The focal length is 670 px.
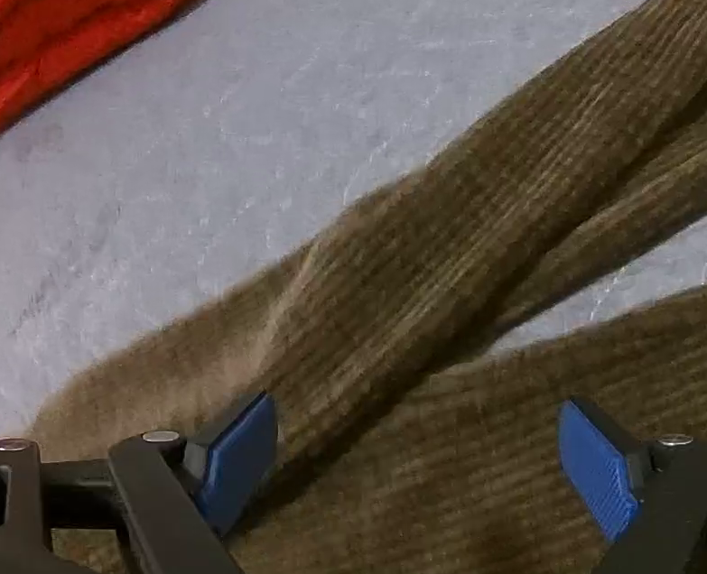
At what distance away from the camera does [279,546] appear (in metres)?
0.254

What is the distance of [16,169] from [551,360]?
73.1 cm

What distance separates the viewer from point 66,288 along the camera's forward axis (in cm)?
50.6

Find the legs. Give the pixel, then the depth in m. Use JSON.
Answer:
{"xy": [605, 148], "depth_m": 0.275}

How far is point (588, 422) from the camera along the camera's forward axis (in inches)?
4.34

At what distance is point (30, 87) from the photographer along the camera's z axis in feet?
2.741

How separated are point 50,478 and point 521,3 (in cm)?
44.7

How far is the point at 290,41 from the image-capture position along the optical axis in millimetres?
574

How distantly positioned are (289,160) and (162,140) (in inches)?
7.15

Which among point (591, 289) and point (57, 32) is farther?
point (57, 32)

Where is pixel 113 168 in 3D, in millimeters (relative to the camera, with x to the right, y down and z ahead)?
(-223, -106, 594)

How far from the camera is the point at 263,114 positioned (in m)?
0.512

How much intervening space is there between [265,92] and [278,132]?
0.070 metres

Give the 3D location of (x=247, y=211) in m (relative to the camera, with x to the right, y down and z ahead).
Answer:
(-0.069, -0.049, 0.440)

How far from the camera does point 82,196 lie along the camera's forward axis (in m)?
0.596

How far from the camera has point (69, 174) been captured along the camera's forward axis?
0.644 m

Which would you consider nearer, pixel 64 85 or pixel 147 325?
pixel 147 325

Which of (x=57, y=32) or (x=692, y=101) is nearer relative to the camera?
(x=692, y=101)
